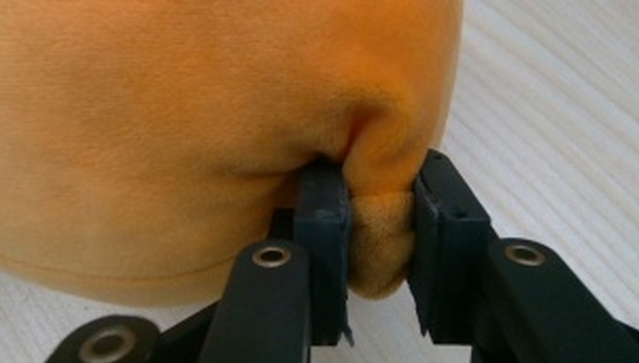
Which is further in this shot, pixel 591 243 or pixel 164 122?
pixel 591 243

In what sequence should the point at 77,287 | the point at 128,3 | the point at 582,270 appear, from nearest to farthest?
the point at 128,3
the point at 77,287
the point at 582,270

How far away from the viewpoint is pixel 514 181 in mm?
170

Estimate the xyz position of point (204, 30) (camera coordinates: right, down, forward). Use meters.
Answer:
(-0.017, -0.022, 0.066)

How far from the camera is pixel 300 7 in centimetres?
6.7

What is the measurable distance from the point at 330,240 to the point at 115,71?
4.1 centimetres

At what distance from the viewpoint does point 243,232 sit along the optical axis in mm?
89

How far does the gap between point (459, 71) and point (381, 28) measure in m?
0.122

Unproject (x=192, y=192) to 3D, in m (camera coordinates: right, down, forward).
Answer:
(-0.022, 0.002, 0.079)

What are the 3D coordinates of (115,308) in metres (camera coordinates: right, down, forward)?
(-0.056, 0.035, 0.131)

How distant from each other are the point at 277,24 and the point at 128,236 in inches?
1.72

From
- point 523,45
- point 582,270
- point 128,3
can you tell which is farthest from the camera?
point 523,45

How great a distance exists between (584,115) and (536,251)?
13.9cm

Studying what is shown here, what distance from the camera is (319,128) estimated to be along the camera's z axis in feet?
0.258

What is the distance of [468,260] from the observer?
0.248 feet

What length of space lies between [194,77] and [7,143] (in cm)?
3.0

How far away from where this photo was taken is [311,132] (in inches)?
3.10

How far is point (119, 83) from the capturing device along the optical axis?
0.068 m

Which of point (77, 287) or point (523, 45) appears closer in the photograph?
point (77, 287)

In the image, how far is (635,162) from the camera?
17.7 cm

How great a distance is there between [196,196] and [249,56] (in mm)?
26

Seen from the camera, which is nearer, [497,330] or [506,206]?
[497,330]

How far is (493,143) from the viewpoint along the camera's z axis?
17.4cm
